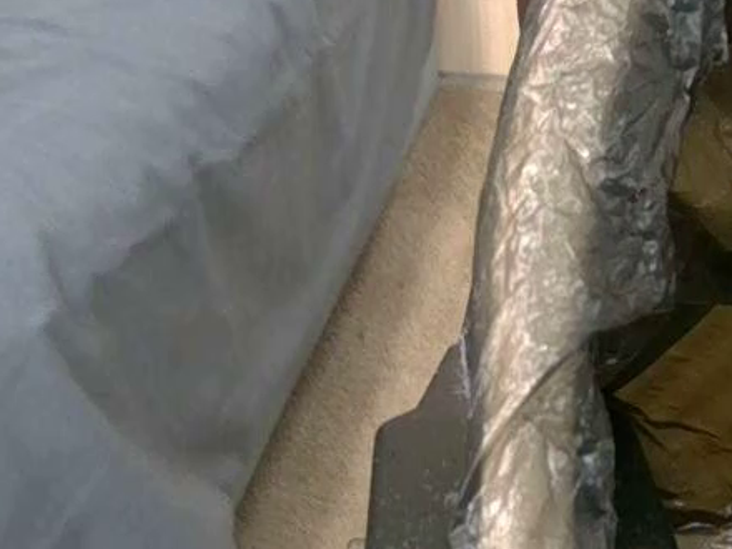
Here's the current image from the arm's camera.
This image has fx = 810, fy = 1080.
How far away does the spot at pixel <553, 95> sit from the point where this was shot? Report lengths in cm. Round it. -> About 11 cm from the camera.
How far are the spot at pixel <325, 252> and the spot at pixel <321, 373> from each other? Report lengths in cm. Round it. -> About 14 cm.
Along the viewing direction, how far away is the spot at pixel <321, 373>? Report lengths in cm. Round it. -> Estimated at 70 cm.
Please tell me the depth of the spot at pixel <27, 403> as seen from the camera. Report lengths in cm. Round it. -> Roughly 33 cm from the viewpoint.
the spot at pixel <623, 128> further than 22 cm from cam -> no
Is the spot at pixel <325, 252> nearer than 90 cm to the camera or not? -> yes
